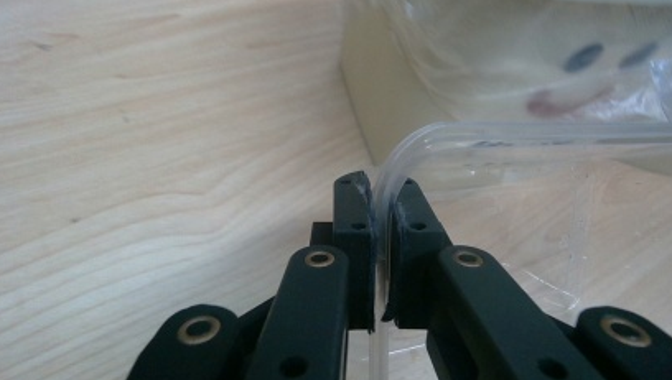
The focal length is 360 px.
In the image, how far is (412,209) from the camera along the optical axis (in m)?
0.09

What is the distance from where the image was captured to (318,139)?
9.26 inches

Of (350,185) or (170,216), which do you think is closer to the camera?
(350,185)

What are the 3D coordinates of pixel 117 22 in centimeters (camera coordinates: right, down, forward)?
(-16.3, -12.6, 26.7)

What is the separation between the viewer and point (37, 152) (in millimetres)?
207

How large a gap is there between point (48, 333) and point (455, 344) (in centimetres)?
18.4

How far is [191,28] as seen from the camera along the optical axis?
273 millimetres

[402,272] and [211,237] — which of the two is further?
[211,237]

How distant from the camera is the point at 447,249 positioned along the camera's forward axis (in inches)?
3.07

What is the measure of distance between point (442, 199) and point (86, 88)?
241 millimetres

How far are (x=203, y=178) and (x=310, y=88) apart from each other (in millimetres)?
100

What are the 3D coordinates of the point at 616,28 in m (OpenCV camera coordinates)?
(0.101, -0.058, 0.126)

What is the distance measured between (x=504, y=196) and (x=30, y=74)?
1.044 ft

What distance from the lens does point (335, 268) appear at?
0.235 ft

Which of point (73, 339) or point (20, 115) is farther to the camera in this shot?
point (20, 115)

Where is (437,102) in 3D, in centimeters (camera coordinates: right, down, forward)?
(4.4, -3.8, 15.5)

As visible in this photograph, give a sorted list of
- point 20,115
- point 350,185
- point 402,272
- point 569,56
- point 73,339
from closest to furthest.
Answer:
1. point 402,272
2. point 350,185
3. point 569,56
4. point 73,339
5. point 20,115

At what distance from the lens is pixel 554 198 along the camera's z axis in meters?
0.23

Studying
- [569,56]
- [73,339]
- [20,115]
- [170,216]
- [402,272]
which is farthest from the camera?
[20,115]

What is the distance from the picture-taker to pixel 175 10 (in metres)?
0.28

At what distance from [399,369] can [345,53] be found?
0.20 meters

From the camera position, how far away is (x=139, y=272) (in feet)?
0.59

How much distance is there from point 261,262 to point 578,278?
0.612ft
